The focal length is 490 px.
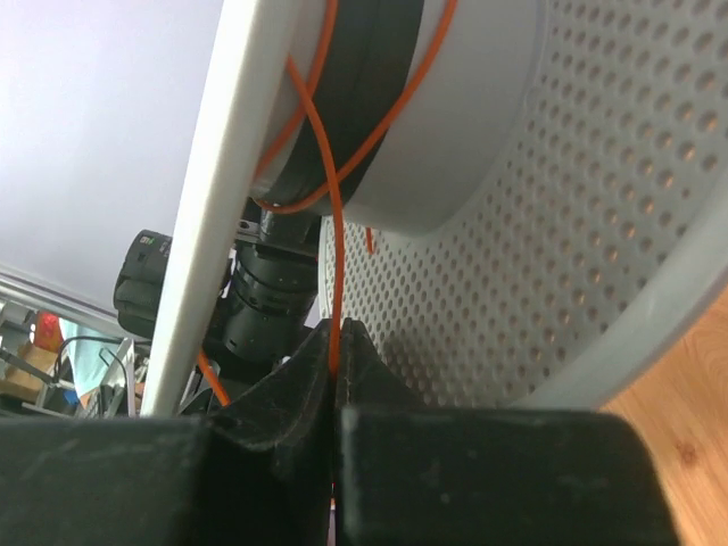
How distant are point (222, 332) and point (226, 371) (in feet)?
0.09

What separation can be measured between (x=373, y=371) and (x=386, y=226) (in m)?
0.07

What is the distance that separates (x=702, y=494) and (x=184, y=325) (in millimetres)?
337

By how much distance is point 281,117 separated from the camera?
116mm

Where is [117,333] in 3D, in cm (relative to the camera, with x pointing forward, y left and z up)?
(69.5, 35.4, -8.8)

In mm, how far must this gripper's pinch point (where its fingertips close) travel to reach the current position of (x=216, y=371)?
214

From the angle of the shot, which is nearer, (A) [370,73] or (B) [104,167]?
(A) [370,73]

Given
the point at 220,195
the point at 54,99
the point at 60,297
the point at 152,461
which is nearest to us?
the point at 152,461

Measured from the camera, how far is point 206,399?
337mm

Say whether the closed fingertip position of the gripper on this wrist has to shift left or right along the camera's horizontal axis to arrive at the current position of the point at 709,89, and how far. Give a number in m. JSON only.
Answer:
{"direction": "right", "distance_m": 0.059}

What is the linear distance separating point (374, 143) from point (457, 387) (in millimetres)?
66

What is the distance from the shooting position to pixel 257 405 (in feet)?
0.26

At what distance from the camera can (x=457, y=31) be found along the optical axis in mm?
117

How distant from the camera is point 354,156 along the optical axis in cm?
13.1

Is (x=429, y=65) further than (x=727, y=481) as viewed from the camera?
No

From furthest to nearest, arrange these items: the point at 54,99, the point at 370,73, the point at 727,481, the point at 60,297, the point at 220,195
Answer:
the point at 60,297 → the point at 54,99 → the point at 727,481 → the point at 370,73 → the point at 220,195

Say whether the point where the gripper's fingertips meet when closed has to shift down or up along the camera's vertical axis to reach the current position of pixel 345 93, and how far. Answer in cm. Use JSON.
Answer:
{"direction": "up", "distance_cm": 6.1}

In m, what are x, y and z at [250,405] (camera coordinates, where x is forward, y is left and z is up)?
(0.081, 0.019, -0.022)

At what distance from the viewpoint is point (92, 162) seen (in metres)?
0.61

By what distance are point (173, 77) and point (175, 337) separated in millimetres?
540

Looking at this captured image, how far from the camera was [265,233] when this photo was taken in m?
0.23

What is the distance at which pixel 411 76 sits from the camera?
118 mm

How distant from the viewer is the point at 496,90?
0.387 feet

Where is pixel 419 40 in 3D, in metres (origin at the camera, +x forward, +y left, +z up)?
(0.115, -0.013, 0.055)

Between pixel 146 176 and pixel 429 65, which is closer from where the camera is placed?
pixel 429 65

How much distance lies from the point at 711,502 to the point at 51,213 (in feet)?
2.44

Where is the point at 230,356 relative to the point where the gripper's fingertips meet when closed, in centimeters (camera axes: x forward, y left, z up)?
(18.0, 8.2, -3.9)
